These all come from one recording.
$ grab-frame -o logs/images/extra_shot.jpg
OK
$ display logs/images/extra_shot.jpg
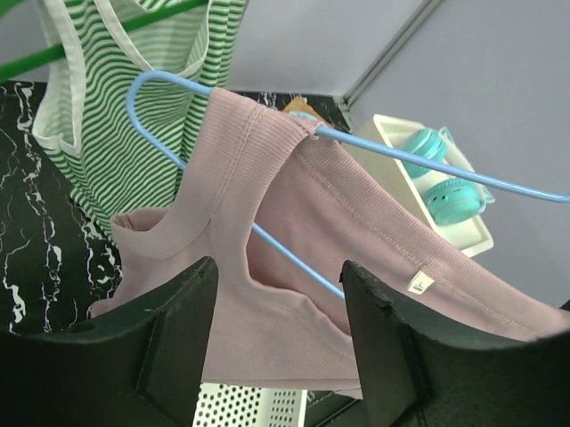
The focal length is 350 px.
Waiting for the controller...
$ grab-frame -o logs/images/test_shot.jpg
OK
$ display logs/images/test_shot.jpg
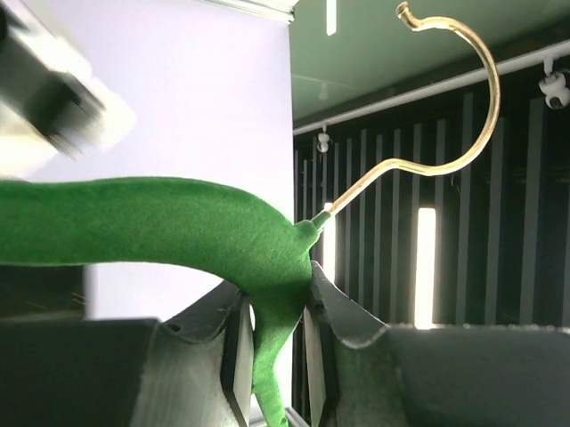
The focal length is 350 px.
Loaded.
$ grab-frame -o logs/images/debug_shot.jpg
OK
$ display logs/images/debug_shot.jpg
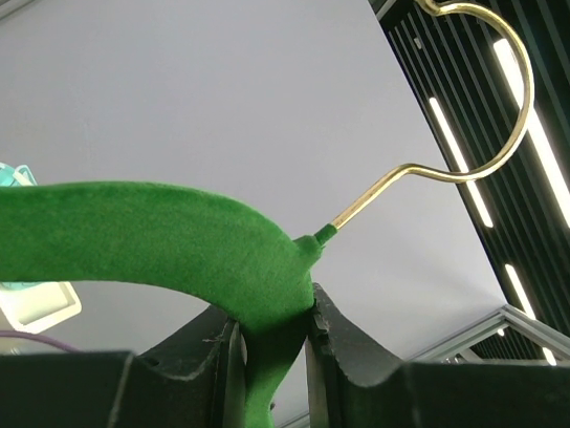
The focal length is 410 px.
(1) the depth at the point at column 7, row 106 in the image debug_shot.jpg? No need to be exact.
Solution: 80 cm
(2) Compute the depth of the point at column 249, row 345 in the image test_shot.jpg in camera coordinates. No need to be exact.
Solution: 10 cm
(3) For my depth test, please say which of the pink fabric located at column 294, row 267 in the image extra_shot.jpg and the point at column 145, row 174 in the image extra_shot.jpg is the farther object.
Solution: the point at column 145, row 174 in the image extra_shot.jpg
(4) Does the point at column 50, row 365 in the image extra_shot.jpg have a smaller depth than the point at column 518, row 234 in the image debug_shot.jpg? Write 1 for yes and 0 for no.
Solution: 1
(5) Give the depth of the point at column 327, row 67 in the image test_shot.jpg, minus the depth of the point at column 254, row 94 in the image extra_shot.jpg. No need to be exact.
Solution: 141 cm
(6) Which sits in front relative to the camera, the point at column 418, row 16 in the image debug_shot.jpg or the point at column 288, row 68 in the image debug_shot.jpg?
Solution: the point at column 288, row 68 in the image debug_shot.jpg
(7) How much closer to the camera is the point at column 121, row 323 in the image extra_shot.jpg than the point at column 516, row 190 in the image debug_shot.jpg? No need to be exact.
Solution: 268 cm
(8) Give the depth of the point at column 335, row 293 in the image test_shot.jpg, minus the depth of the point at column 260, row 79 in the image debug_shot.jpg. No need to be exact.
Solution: -71 cm
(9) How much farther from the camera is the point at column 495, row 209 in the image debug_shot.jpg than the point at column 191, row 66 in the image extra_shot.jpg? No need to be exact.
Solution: 274 cm
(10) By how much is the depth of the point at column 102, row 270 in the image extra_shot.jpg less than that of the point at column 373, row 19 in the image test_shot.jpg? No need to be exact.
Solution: 133 cm
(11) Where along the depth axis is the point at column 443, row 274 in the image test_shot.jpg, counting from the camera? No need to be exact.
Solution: 190 cm
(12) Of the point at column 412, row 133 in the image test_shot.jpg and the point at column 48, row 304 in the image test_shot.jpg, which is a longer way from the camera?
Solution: the point at column 412, row 133 in the image test_shot.jpg
